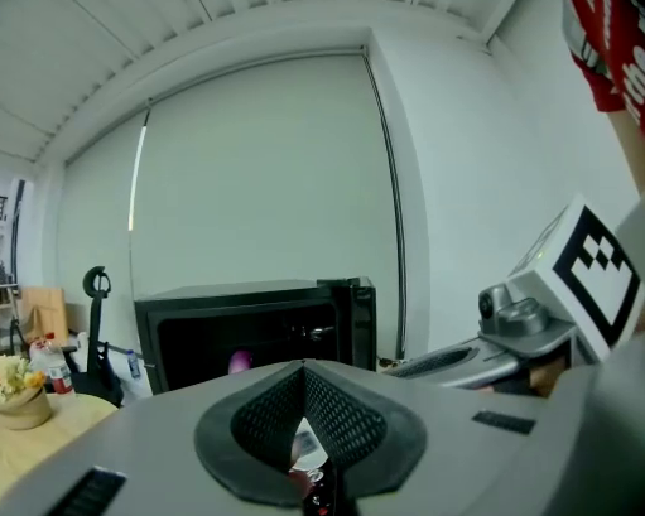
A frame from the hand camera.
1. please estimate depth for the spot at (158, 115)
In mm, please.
1021 millimetres
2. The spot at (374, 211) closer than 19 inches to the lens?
no
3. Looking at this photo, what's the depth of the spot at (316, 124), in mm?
997 millimetres
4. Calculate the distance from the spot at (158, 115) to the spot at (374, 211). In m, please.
1.841 metres
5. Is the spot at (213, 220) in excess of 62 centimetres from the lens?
yes
